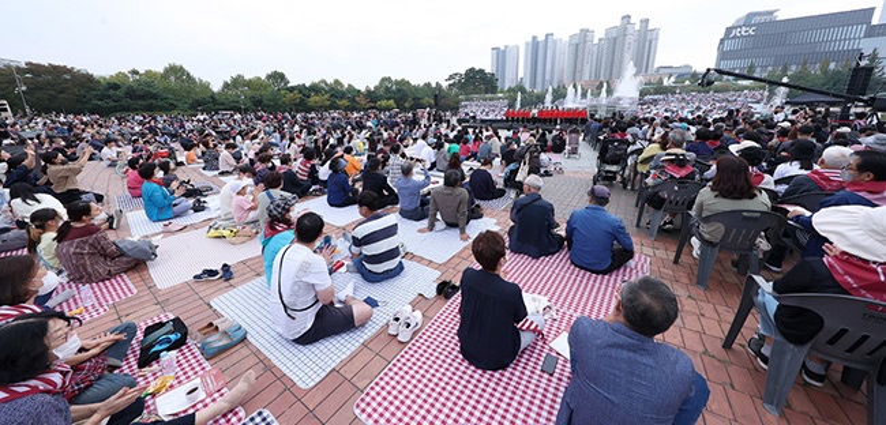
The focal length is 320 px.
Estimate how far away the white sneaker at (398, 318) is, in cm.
312.3
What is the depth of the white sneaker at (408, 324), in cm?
308.1
